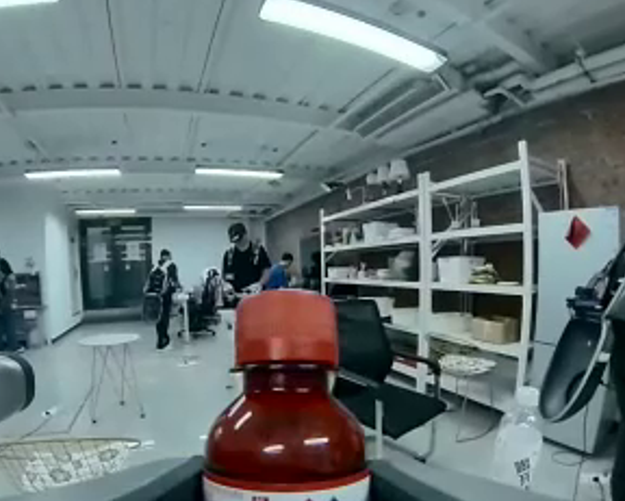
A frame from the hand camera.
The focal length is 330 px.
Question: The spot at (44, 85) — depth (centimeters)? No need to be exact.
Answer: 235 centimeters

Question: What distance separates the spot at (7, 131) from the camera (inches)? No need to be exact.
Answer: 114 inches

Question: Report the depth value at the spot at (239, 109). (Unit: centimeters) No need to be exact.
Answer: 316 centimeters

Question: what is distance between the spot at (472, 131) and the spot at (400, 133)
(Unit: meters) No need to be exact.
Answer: 0.74 meters

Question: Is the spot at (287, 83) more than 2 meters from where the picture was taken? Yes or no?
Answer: Yes

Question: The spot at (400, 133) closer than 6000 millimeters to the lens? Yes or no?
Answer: Yes

